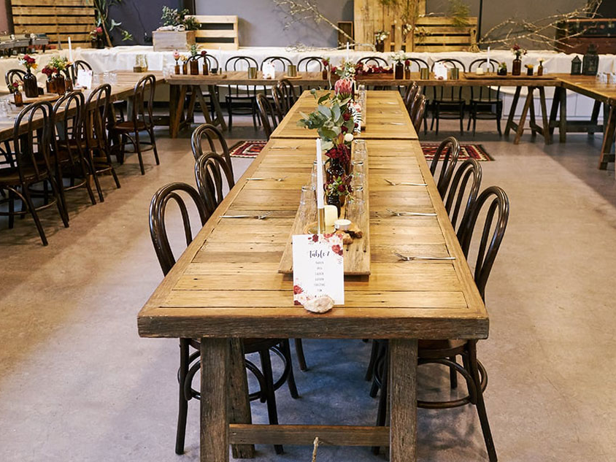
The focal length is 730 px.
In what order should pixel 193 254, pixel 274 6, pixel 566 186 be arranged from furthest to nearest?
1. pixel 274 6
2. pixel 566 186
3. pixel 193 254

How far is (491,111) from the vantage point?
24.5 feet

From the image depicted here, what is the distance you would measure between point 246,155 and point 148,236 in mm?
2430

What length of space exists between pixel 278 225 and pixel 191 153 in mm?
4437

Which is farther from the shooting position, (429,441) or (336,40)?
(336,40)

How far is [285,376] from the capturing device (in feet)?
7.70

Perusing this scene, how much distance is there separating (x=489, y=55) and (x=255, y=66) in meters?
2.63

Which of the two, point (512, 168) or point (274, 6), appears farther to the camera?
point (274, 6)

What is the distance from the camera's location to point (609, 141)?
5.72 m

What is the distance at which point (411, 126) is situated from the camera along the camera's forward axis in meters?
4.22

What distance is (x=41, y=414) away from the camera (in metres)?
2.39

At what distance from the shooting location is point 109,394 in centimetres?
250

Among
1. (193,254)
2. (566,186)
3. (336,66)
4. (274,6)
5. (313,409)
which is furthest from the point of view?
(274,6)

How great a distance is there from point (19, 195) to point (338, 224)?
258cm

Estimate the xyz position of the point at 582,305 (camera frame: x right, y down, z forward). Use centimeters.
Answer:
(120, 33, 314)

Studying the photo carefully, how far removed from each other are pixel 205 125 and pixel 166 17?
679cm

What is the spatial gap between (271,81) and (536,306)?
436 centimetres

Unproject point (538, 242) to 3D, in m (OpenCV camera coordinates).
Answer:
(1.27, 0.06, 3.98)

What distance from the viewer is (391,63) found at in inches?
315

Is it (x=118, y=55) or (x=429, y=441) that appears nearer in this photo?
(x=429, y=441)

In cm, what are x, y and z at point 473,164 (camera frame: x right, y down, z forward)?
(58, -23, 253)

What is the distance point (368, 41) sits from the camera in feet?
30.8

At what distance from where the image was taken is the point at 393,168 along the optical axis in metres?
3.10
